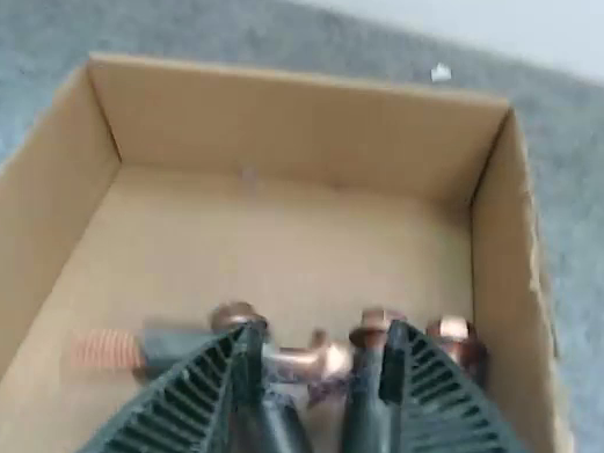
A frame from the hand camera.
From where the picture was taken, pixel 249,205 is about 20.6 cm away.
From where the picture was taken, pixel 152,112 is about 19.4 cm away.
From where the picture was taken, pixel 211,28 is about 29.7 cm away.
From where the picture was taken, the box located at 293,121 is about 18.6 cm away.
